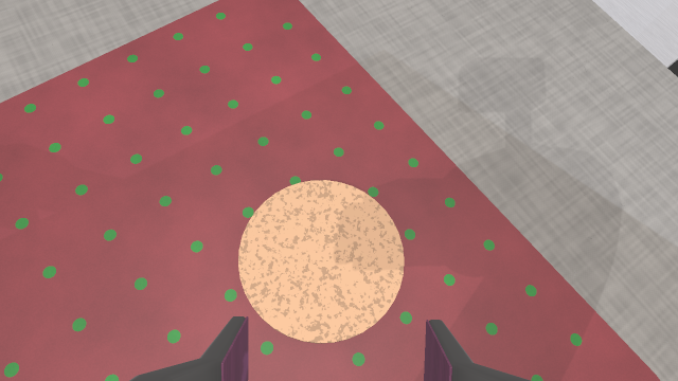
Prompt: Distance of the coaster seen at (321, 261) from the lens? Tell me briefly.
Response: Roughly 23.5 cm.

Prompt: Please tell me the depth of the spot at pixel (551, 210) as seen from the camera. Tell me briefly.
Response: 26.6 cm or so.

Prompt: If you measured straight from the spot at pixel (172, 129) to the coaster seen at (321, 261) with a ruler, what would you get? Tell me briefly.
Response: Best guess: 12.5 cm.

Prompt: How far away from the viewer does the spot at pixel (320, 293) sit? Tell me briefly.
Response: It's 22.8 cm away.

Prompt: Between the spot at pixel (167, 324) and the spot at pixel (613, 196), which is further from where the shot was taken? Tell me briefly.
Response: That's the spot at pixel (613, 196).

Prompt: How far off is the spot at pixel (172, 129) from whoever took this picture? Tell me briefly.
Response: Roughly 26.3 cm.

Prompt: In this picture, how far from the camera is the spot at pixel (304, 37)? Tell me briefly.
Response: Maybe 30.1 cm.

